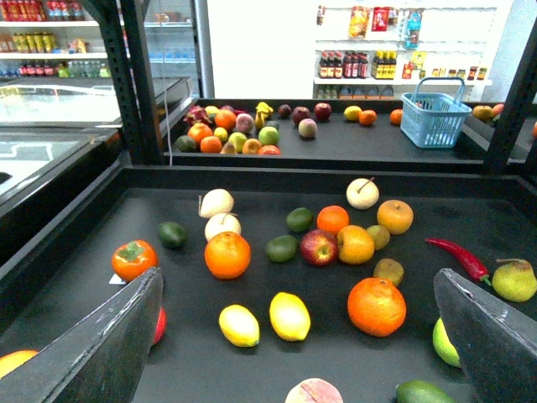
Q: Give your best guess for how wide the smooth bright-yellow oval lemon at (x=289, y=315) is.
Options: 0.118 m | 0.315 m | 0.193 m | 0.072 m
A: 0.072 m
